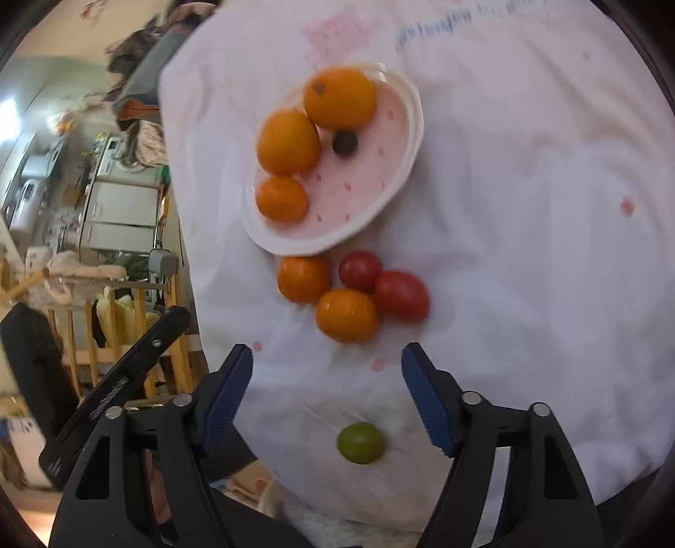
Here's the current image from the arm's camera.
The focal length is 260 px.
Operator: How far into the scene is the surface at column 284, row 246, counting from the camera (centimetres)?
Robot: It's about 20.6 centimetres away.
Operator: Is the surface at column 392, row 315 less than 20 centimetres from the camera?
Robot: yes
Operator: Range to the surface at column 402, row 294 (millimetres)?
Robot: The surface at column 402, row 294 sits about 145 millimetres away.
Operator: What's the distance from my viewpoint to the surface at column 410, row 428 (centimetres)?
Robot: Depth: 13.9 centimetres.
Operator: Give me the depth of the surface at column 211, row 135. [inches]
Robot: Roughly 12.9 inches.
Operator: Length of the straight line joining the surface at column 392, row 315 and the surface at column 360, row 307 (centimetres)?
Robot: It's about 2.1 centimetres.
